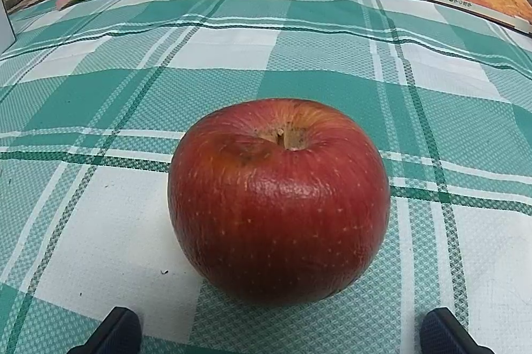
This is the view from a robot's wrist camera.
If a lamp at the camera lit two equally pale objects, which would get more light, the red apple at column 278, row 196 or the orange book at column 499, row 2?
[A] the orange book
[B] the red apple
[B] the red apple
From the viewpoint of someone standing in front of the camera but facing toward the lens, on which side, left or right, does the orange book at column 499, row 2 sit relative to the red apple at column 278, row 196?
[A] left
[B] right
[A] left
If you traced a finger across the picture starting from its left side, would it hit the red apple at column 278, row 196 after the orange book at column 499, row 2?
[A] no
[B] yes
[A] no
